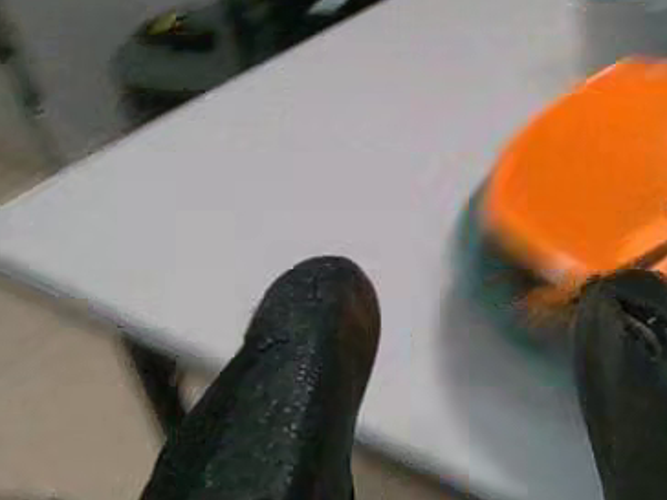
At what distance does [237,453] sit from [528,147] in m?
0.262

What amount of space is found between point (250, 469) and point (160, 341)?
1.018 feet

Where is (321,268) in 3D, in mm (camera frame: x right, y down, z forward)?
(-1, 2, 92)

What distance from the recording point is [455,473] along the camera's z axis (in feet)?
0.846

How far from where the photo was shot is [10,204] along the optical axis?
0.529m

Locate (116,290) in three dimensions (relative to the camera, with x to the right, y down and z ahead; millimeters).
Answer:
(-113, 21, 409)

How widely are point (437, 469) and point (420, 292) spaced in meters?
0.094

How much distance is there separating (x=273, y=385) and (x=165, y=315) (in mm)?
319

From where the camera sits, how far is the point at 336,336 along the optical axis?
0.078 metres

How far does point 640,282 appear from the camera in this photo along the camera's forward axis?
0.272 feet

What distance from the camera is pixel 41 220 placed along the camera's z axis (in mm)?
499

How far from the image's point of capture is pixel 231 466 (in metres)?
0.062

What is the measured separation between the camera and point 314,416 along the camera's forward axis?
0.067m

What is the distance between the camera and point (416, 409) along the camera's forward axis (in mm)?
284

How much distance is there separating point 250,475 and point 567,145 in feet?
0.930

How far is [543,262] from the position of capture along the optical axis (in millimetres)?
239

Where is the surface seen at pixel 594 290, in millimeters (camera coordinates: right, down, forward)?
(32, 5, 88)
